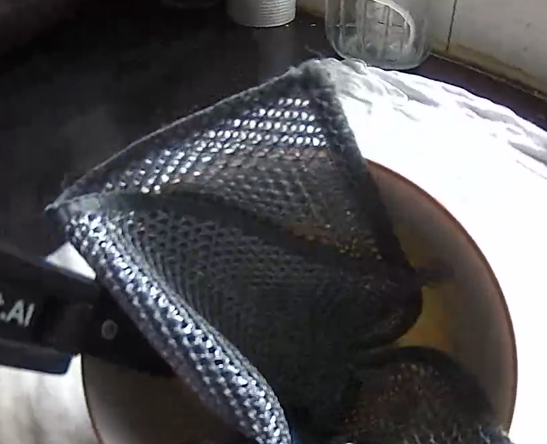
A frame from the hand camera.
Distance between pixel [284, 34] and pixel [71, 137] please
Measure in inches. A rough figure will do.
9 in.
Is it pixel [148, 37] or pixel [254, 202] that's closer to the camera?
Pixel [254, 202].
Checking: how far is pixel [71, 137] from my camera right now, in inches? A rough figure will do.
13 in.
In this picture, how far from the camera is pixel [429, 140], in inches? A rough figure will do.
12 in.
Which object, pixel [470, 131] or pixel [284, 34], has more distance to the camera?
Pixel [284, 34].
Judge whether pixel [301, 244] lies more than 10 in away from the camera.
Nope.
What's the distance between pixel [470, 131] and pixel [254, 202], in inches? A rough figure will do.
10 in.
